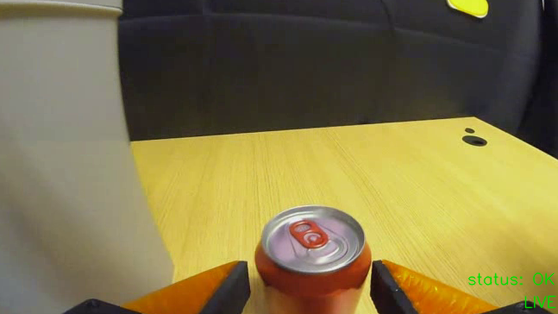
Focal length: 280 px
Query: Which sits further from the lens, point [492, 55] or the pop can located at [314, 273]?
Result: point [492, 55]
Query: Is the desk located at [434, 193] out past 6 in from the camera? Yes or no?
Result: yes
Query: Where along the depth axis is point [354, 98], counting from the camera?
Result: 20.2 in
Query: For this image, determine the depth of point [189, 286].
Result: 4.5 in
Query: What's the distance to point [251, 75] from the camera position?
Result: 18.2 in
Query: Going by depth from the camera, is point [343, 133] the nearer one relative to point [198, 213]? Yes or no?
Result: no
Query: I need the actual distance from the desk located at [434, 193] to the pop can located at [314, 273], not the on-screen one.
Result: 11.8 in
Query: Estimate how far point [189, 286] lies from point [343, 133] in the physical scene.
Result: 18.2 in
